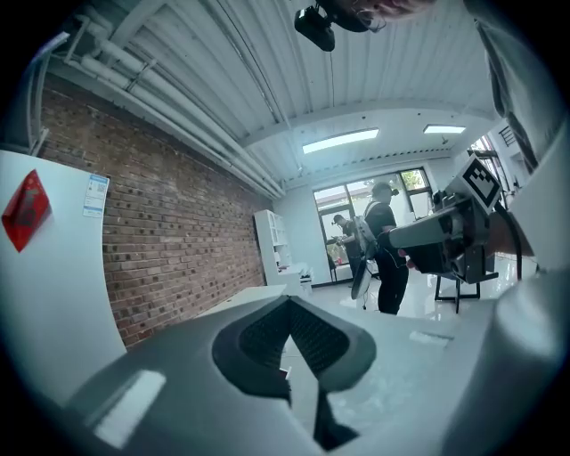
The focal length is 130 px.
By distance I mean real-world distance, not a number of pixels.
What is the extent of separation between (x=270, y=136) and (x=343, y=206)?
2598 millimetres

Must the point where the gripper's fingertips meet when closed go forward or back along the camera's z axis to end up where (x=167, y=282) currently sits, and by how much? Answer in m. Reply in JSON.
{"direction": "forward", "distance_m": 0.691}

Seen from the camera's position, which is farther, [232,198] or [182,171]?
[232,198]

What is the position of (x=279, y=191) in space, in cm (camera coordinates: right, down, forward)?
(-14.4, -88.3, 303.2)

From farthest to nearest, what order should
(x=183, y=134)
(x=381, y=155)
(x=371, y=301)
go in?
(x=381, y=155), (x=371, y=301), (x=183, y=134)

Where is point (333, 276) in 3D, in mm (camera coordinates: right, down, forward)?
(1166, 1152, 3059)

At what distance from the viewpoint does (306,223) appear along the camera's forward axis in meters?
3.345

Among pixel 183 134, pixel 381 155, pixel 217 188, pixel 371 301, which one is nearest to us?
pixel 183 134

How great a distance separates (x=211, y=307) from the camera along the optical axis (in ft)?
3.672

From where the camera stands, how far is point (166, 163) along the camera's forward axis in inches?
37.12

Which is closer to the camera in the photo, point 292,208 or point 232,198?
point 232,198

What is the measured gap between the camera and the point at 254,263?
6.911ft

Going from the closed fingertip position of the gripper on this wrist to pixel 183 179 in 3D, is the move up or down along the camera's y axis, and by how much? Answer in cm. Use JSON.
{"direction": "up", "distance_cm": 56.1}

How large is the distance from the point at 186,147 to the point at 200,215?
83.1 centimetres

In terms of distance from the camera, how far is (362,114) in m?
1.385

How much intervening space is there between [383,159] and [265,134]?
3058mm

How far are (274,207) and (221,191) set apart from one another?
1.945m

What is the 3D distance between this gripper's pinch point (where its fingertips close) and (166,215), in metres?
1.296

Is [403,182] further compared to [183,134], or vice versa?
[403,182]

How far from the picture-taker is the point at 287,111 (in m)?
1.421

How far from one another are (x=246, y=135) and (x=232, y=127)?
253 mm

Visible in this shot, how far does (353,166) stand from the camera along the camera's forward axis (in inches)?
118.36

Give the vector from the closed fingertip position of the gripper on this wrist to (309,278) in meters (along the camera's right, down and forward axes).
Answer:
(0.378, 0.739, 1.959)

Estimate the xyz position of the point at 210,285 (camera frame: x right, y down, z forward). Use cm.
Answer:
(-75.7, 57.1, 120.1)

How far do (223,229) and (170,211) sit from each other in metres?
0.709

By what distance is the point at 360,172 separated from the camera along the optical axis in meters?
3.048

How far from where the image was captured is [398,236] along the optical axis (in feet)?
0.477
